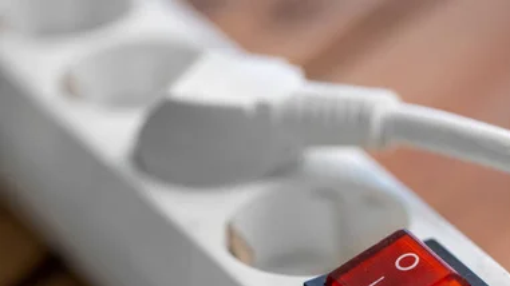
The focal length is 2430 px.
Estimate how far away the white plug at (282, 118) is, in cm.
53.6
